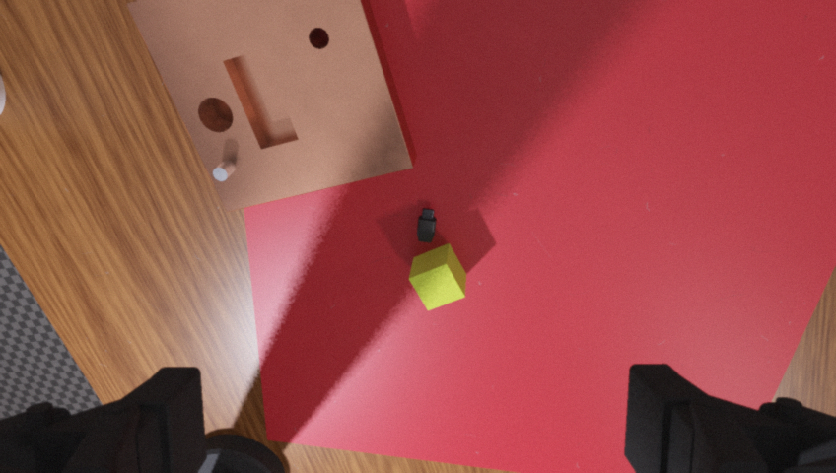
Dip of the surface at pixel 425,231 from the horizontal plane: 1 degree
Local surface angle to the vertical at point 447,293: 90 degrees
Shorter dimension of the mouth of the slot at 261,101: 0.027 meters
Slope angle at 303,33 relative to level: 1 degree
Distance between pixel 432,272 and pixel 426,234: 0.028 meters
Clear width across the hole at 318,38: 0.012 meters
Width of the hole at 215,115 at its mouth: 0.023 meters
